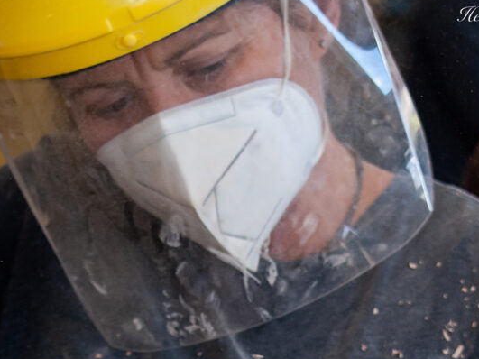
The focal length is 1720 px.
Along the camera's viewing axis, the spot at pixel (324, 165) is 110.4 cm out.
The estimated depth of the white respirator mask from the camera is 104.7 cm.
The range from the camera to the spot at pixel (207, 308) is 112.4 cm.
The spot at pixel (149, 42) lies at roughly 101.3 cm from the camera.
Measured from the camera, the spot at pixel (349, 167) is 112.3 cm away.
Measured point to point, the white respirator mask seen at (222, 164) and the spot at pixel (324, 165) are 8.7 cm apart.
